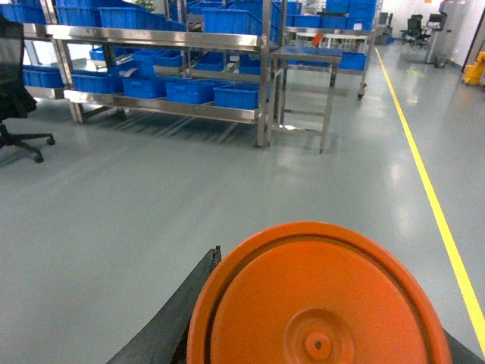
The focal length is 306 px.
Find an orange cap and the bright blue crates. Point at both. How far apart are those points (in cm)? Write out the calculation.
Orange cap: pixel (318, 303), depth ≈ 6.6 cm
Bright blue crates: pixel (236, 93), depth ≈ 242.7 cm
Gap across the image ≈ 78.8 cm
Depth gap = 242.7 - 6.6 = 236.1 cm
Straight-line distance = √(gap across the image² + depth gap²) = √(78.8² + 236.1²) = 248.9 cm
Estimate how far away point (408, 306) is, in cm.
6.8
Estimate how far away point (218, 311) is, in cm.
7.3
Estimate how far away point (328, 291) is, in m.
0.067
